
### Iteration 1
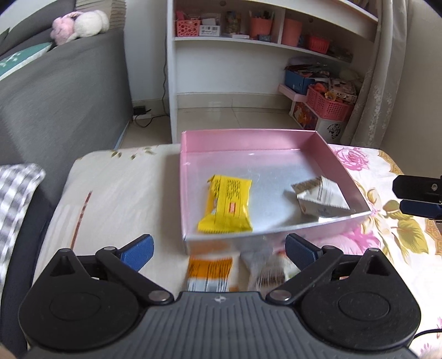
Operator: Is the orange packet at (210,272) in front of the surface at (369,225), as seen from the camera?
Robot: Yep.
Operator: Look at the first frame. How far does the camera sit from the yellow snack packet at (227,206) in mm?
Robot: 255

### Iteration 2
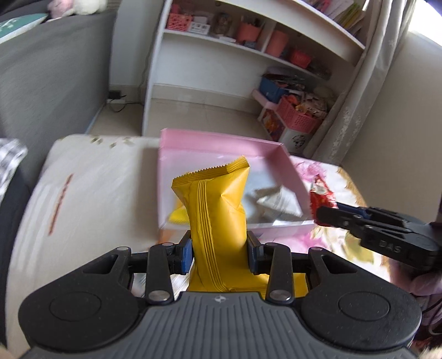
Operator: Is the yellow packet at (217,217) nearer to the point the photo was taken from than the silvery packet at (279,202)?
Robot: Yep.
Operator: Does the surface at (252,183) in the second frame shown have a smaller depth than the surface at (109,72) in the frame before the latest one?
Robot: Yep.

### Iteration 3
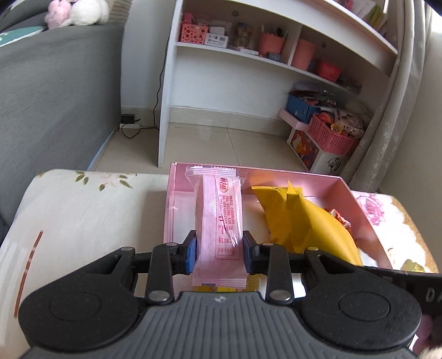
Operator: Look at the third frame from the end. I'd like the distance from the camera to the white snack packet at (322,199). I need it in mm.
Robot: 235
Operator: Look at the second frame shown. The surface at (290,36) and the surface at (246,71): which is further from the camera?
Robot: surface at (246,71)

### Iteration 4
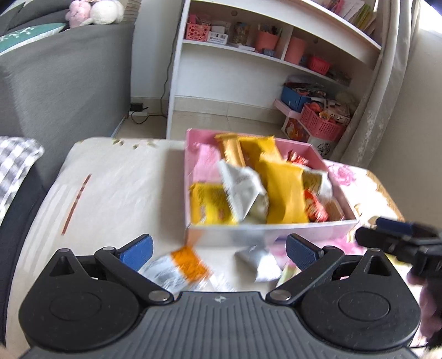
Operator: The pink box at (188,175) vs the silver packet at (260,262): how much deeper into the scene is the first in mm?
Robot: 36
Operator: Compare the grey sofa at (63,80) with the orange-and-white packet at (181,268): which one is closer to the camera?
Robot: orange-and-white packet
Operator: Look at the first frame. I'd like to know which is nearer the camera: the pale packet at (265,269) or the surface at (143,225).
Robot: pale packet at (265,269)
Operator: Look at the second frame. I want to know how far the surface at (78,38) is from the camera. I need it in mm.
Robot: 370
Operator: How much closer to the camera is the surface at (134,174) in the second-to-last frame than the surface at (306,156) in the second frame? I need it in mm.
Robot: 779
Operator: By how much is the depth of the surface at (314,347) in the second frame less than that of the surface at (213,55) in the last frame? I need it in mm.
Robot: 919
